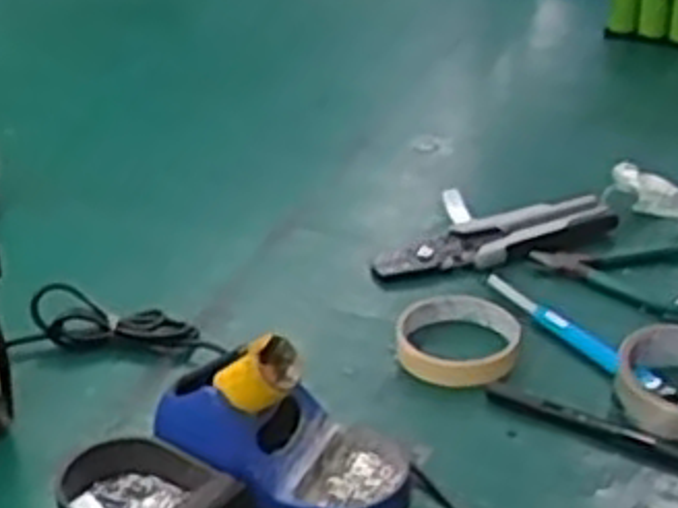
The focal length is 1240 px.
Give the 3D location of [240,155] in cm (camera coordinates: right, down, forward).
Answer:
(-8.9, -8.9, 111.7)

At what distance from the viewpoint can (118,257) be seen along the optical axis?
1.003 m

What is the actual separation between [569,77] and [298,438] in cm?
66.8

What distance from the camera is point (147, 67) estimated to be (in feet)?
4.015

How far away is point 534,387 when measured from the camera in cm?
79.9

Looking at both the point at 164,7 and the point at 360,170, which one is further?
the point at 164,7

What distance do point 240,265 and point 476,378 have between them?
0.216 m

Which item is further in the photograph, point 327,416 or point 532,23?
point 532,23

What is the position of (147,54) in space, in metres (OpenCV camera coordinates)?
(-0.193, -0.202, 1.246)

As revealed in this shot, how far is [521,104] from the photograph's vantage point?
1.216 metres

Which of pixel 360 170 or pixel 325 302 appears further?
pixel 360 170

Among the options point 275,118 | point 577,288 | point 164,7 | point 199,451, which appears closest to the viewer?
point 199,451

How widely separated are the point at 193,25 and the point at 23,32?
0.578 ft

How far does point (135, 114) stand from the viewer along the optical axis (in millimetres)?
1158

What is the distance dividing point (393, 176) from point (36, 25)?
1.446 feet

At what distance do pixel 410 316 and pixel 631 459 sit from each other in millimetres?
184

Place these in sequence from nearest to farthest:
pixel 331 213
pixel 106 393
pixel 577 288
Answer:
1. pixel 106 393
2. pixel 577 288
3. pixel 331 213

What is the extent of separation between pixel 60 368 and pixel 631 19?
761 mm

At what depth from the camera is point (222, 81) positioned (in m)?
1.213

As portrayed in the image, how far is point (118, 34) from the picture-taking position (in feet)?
4.206

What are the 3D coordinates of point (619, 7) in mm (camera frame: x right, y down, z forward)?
(298, -263, 1307)

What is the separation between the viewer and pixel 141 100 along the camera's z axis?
117.8cm

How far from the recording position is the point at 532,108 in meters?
1.216
